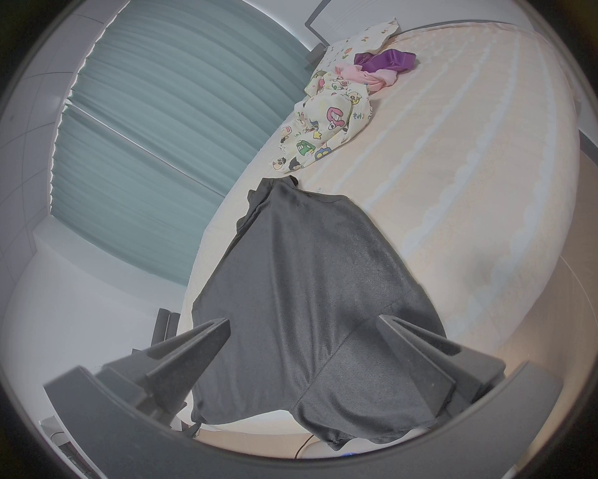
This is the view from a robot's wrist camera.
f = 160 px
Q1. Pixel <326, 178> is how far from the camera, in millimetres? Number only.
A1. 277

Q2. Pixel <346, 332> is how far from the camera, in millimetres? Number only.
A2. 131

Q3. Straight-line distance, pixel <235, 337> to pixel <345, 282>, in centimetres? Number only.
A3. 22.6

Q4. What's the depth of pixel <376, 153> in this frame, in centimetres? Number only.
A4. 21.2

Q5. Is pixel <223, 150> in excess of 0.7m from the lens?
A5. Yes

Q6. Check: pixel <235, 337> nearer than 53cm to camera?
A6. Yes

